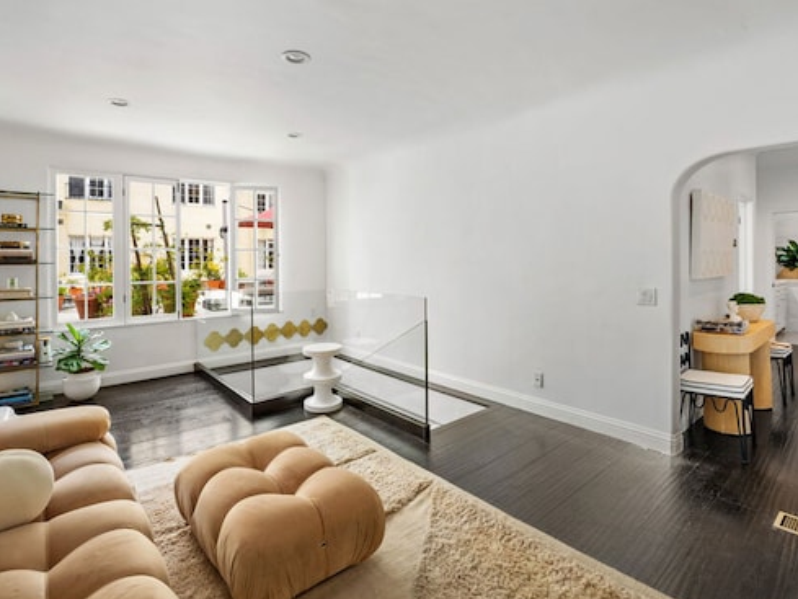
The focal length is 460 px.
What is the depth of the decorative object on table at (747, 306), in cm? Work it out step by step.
Endpoints: (729, 301), (765, 301)
Physical size ≈ 33.3 cm
Apparent size = 765 - 729 = 36 px
Depth = focal length × physical size / apparent size = 460 × 33.3 / 36 = 425.5 cm
